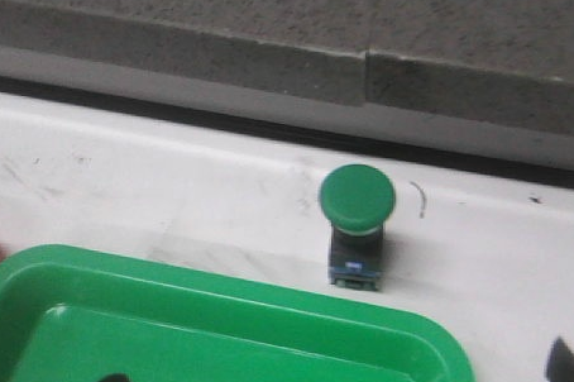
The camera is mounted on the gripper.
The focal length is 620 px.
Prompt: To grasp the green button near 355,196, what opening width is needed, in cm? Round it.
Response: Approx. 4 cm

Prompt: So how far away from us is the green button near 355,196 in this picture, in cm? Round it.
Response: Approx. 30 cm

